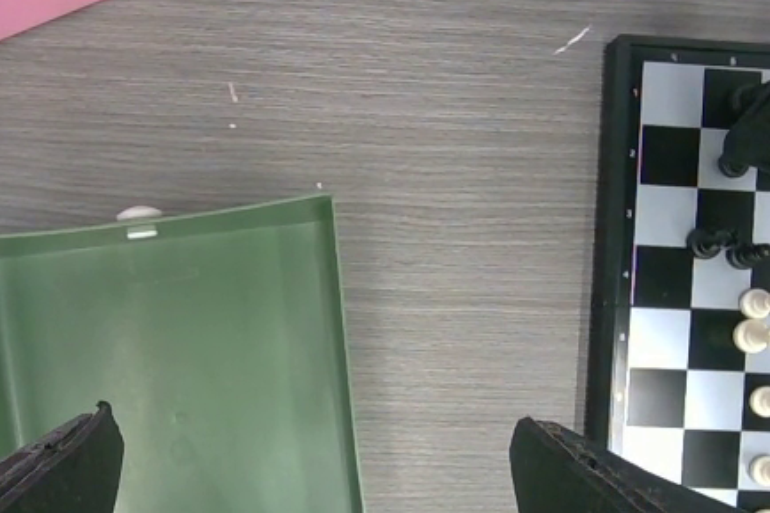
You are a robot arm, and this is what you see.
Lining my fingers up with the green tray near (197,323) takes a sideways move of 2.7 inches left.
The side offset from the fingertips to the black pawn near (746,254) works out to 8.5 inches right.
Measured from the fingertips, the board near (671,386) is 11.1 inches away.
Counting only the direction the gripper points, the green tray near (197,323) is ahead of the jaw tips by 6.5 inches.
The Euclidean distance from the gripper fingertips to the white pawn near (756,302) is 12.1 inches.
